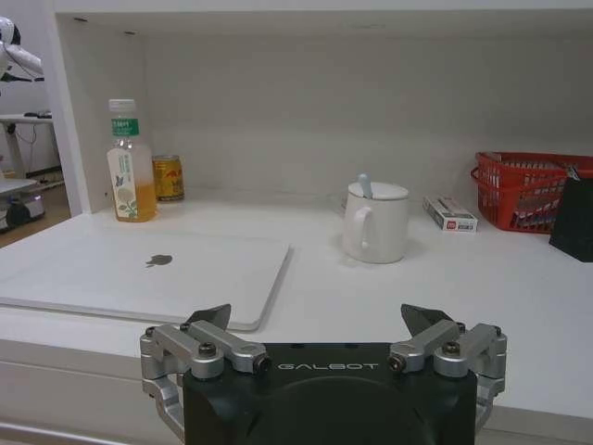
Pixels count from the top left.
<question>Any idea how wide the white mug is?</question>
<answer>To fit around the white mug, the fingers should spread 3 in.</answer>
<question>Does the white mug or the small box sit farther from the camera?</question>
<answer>Between the white mug and the small box, the more distant from the lens is the small box.</answer>
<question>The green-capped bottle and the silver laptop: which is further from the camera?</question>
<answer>Checking the green-capped bottle against the silver laptop, the farther from the camera turns out to be the green-capped bottle.</answer>
